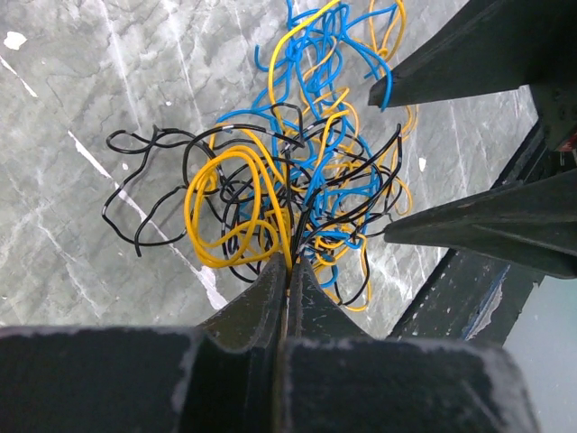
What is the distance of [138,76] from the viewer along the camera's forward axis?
18.0cm

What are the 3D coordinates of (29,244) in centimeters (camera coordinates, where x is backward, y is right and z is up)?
(-16.1, -10.4, -1.1)

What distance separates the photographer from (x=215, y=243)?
0.18 meters

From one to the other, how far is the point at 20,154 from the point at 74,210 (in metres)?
0.03

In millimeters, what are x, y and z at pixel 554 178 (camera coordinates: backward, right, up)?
(-114, 81, 12)

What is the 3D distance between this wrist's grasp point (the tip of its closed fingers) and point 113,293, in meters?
0.09

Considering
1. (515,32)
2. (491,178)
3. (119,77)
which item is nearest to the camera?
(515,32)

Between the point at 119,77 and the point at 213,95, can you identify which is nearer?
the point at 119,77

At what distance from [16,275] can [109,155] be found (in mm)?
60

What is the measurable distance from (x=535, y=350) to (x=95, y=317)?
16.07 inches

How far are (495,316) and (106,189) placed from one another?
1.072ft

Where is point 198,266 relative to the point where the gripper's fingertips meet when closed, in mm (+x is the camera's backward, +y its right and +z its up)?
(-49, -47, -7)

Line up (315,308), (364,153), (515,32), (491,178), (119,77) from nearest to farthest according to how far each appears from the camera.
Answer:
(315,308) < (515,32) < (119,77) < (364,153) < (491,178)

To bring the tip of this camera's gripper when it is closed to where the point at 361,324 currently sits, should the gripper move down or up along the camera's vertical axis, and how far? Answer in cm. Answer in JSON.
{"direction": "down", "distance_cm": 5.4}

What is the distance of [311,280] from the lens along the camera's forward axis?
113 millimetres

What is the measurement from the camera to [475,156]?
321mm

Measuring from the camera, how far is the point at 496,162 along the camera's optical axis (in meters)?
0.34

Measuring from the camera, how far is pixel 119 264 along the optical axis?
0.18m

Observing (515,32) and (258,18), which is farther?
(258,18)

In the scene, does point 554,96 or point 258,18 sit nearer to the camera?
point 554,96

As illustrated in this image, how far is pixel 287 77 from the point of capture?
8.68 inches

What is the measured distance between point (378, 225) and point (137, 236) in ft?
0.50

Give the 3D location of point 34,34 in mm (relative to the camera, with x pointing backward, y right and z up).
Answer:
(-160, -101, 72)

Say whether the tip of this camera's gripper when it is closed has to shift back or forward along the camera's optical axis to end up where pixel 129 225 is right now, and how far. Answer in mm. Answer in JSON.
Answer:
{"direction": "forward", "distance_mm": 31}

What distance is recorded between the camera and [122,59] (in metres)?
0.18

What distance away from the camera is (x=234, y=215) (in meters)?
0.20

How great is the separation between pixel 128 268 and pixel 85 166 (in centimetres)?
4.8
